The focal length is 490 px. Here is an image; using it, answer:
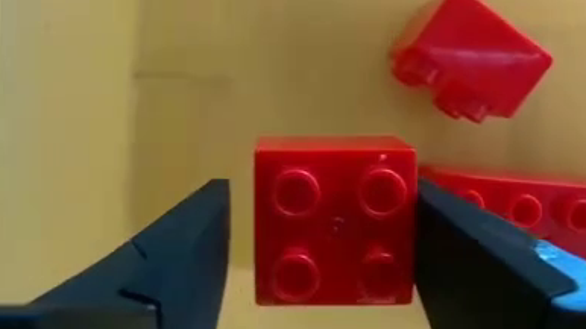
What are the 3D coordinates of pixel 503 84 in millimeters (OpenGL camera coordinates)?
(54, 21, -127)

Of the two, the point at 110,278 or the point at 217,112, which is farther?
the point at 217,112

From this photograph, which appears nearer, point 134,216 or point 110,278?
point 110,278

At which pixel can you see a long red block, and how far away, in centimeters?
[557, 223], 14.1 centimeters

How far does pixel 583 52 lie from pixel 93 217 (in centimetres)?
16.3

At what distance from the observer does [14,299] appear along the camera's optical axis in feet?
0.53

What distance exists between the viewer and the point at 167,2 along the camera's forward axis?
0.15 m

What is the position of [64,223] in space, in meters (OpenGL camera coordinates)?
(-0.072, -0.019, -0.158)

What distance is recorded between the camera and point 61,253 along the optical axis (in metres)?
0.16

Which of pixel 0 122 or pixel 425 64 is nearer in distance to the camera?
pixel 425 64

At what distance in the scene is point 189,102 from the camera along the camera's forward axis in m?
0.15

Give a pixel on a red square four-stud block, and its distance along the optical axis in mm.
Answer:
[336,229], 97 mm

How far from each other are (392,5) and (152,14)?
2.92 inches

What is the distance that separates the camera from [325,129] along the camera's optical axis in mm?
156

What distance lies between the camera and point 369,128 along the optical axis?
0.514 feet

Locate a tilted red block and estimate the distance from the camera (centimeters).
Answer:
[471,56], 12.4 centimeters

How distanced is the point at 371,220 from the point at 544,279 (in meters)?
0.04

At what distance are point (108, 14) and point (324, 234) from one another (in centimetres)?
10.0

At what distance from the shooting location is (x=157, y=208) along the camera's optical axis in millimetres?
158

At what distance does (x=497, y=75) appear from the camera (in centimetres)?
12.6
